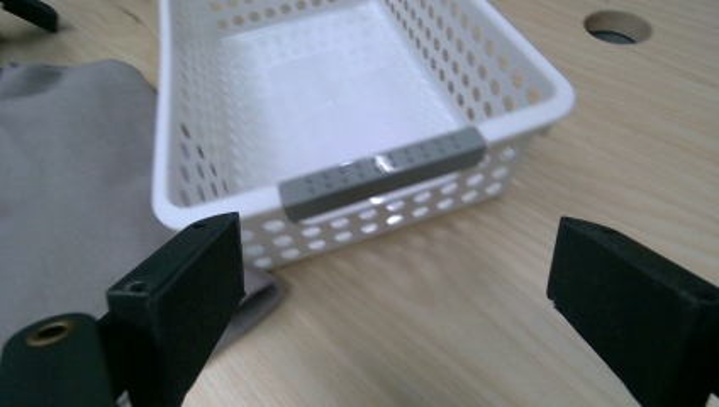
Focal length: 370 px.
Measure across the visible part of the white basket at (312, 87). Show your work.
Actual size ~ 16.1 cm
Opposite edges: (156, 133), (540, 133)
Size in the image = 540 - 156 = 384 px
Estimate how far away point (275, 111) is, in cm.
27.0
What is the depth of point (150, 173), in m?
0.212
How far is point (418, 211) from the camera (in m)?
0.195
